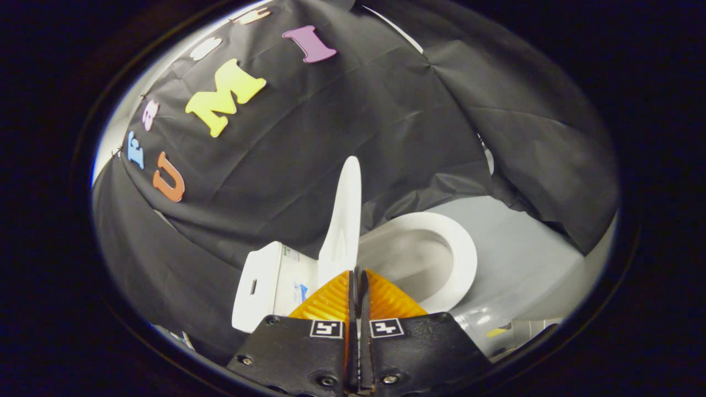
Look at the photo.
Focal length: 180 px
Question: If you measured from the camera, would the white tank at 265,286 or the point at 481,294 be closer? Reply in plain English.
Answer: Between the point at 481,294 and the white tank at 265,286, the nearer to the camera turns out to be the white tank at 265,286.

